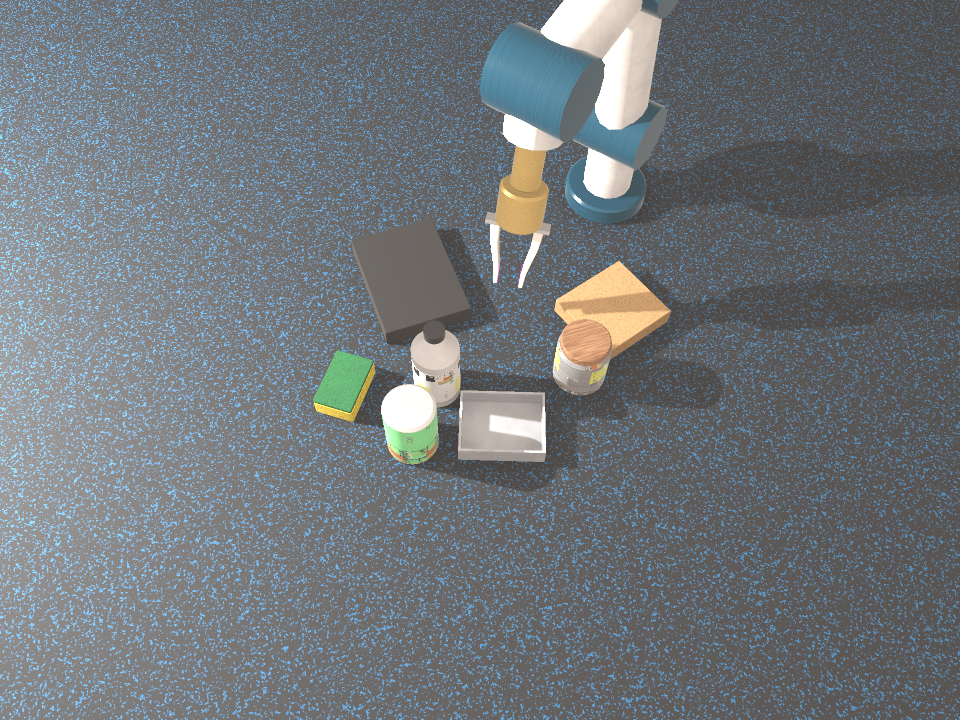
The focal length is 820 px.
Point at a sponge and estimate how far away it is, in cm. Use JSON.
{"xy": [344, 386], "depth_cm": 120.2}
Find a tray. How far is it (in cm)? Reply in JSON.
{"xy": [502, 426], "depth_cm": 120.7}
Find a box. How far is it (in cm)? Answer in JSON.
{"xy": [410, 279], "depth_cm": 130.7}
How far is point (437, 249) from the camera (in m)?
1.339
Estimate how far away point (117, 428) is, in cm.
119.9
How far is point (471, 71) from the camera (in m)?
1.610
